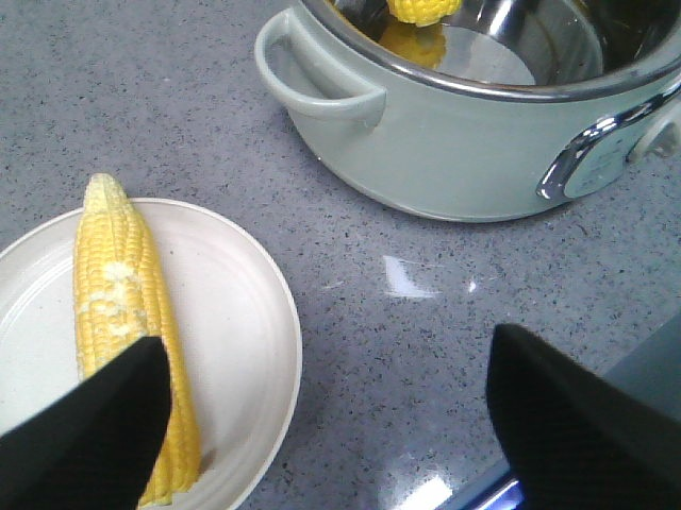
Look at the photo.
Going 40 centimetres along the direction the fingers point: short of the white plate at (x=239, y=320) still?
No

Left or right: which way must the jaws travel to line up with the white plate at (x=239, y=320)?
left

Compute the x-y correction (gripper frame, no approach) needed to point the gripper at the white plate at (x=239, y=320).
Left by 5.1 centimetres and down by 9.4 centimetres

